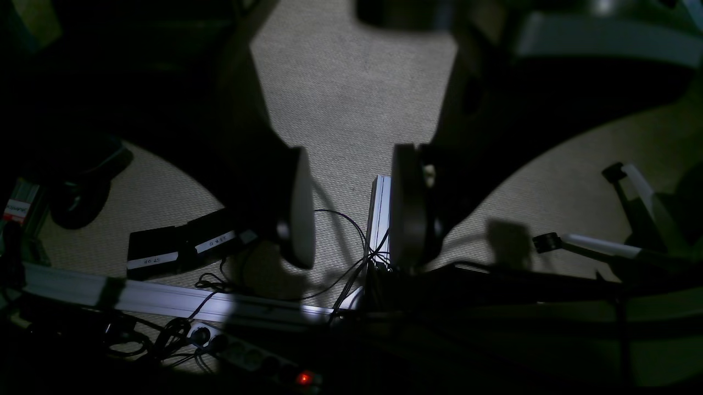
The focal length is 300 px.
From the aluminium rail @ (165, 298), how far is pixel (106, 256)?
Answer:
12.8 cm
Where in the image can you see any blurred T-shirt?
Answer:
I can't find the blurred T-shirt in this picture.
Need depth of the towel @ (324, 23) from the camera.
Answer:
I don't see any towel in this image.
